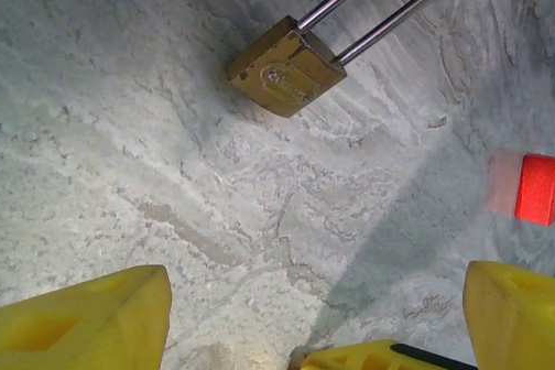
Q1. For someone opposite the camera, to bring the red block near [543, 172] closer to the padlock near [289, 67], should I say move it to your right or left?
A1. Right.

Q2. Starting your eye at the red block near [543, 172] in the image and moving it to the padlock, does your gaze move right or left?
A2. Left.

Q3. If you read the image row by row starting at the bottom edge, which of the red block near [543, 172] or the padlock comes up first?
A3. The red block.

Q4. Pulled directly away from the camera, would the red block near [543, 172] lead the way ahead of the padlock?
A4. Yes.

